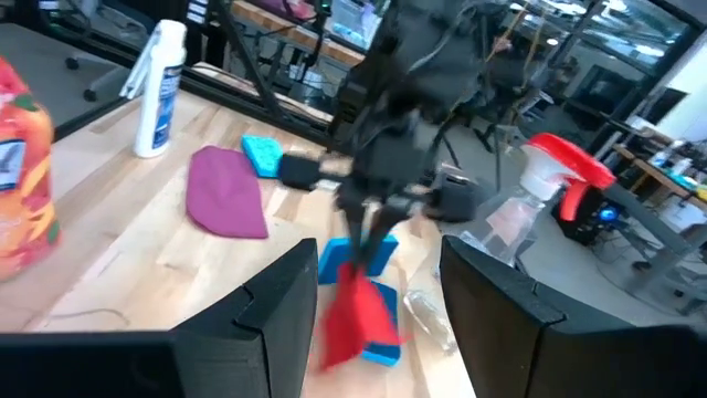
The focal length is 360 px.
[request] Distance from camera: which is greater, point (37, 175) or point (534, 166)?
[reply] point (534, 166)
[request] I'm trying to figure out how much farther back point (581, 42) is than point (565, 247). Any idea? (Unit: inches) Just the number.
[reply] 56.1
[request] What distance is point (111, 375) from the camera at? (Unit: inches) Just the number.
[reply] 1.4
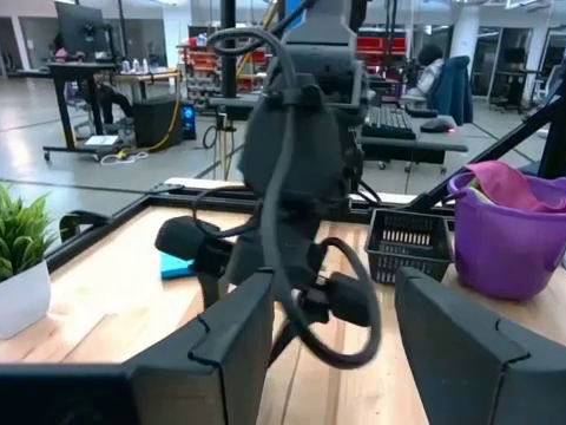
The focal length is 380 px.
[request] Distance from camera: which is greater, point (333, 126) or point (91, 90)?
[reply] point (91, 90)
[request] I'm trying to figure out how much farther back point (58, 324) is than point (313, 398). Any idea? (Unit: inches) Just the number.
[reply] 3.9
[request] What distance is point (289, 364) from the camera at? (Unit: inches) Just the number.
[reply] 14.9
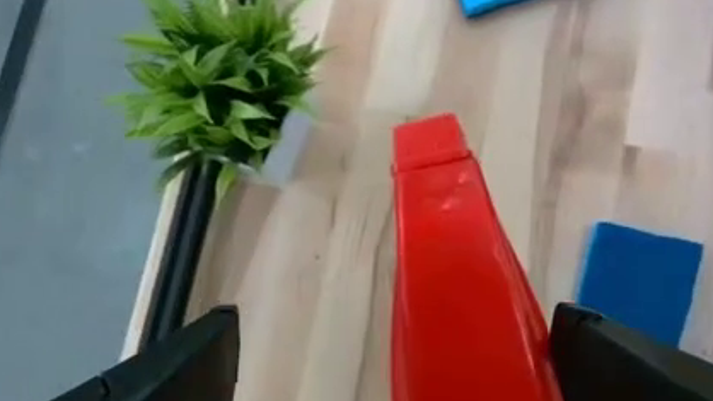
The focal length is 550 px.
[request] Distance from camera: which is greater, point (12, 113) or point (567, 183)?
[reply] point (12, 113)
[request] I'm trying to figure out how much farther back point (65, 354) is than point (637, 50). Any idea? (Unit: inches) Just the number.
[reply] 34.7
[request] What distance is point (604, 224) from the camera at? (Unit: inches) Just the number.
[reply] 13.3
